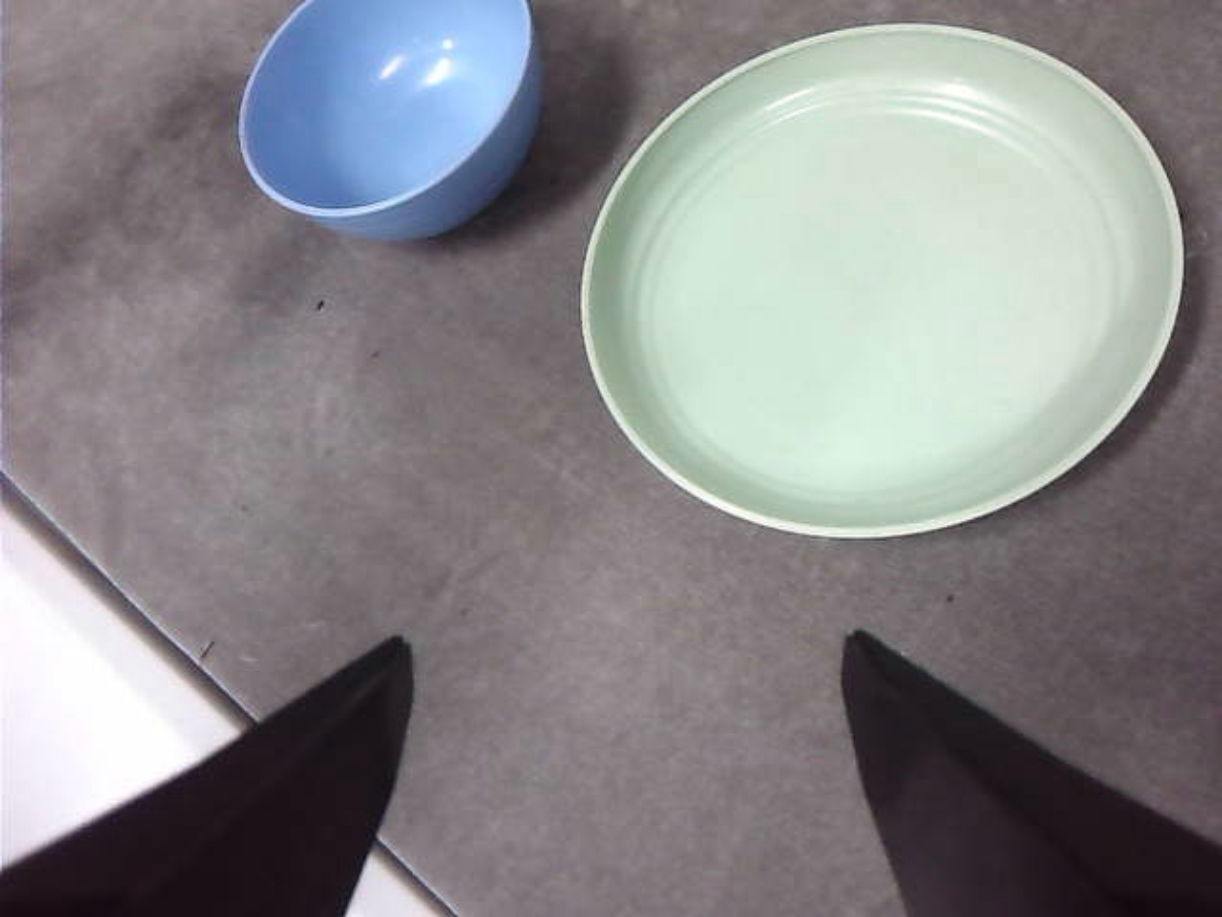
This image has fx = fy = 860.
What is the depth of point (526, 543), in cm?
32.9
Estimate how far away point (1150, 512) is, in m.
0.27
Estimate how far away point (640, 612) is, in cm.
30.7
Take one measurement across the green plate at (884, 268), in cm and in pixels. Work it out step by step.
Real span ≈ 19.9 cm
Edge pixels: (583, 280), (1180, 280)
Span in the image = 1180 − 583 = 597 px
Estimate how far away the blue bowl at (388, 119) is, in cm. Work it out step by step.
Real span ≈ 13.1 cm
Edge pixels: (239, 119), (537, 119)
Span in the image = 537 − 239 = 298 px
Depth = focal length × real span / span in the image = 860 × 13.1 / 298 = 37.8 cm
